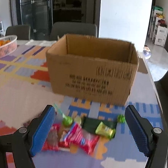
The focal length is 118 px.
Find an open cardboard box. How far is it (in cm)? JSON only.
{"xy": [92, 72], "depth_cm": 28.5}
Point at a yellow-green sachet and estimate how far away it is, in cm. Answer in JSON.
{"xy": [105, 130], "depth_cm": 25.2}
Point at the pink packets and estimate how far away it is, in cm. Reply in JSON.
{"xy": [80, 137], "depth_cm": 22.5}
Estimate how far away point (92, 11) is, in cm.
142.3
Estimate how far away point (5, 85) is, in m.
0.386
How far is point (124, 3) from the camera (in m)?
1.156
